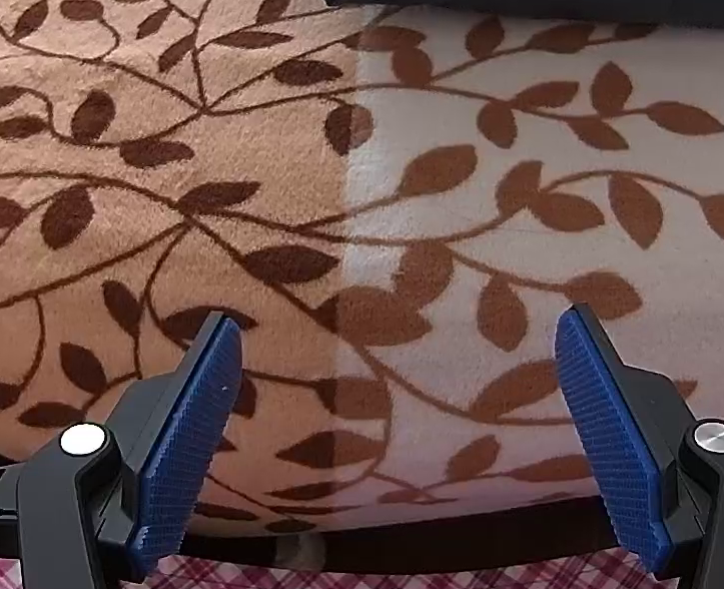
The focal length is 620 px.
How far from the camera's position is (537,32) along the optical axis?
24.0 centimetres

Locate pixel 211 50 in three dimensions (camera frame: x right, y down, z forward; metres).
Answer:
(-0.064, -0.099, 0.235)

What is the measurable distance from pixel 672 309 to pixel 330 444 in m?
0.130

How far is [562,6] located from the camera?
0.747 feet

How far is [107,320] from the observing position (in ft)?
0.672

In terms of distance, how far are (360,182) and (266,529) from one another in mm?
153

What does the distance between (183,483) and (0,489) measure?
0.028 metres

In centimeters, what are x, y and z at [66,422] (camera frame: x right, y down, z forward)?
(-11.1, 5.3, 21.2)

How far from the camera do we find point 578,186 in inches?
8.34

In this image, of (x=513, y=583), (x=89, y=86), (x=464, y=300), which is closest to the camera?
(x=464, y=300)

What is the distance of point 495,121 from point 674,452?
17.0 cm

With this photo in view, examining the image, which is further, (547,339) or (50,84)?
(50,84)

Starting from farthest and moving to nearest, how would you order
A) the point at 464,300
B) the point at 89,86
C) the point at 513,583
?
the point at 513,583
the point at 89,86
the point at 464,300

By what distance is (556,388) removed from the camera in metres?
0.206

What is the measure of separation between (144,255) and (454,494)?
0.142 m

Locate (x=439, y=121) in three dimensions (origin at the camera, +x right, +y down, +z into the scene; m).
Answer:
(0.029, -0.064, 0.221)

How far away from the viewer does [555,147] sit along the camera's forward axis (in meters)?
0.218

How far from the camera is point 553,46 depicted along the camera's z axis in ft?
0.776

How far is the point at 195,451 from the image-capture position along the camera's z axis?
95 millimetres

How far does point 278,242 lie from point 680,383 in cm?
15.4

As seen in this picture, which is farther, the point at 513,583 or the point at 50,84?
the point at 513,583

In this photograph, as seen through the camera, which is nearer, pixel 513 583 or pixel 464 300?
pixel 464 300

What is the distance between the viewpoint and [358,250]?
20.5cm
